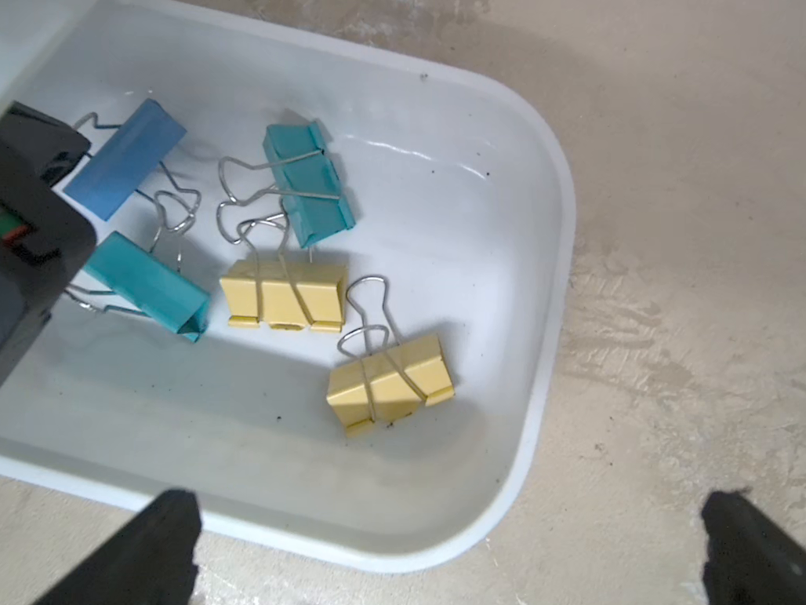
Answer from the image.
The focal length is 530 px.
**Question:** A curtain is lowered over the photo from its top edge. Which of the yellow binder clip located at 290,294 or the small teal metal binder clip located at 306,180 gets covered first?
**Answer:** the small teal metal binder clip

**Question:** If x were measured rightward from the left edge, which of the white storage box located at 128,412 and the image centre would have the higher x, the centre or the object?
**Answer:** the centre

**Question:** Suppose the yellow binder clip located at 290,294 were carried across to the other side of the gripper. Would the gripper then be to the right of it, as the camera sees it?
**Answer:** no

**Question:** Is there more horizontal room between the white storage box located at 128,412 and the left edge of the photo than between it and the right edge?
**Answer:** no

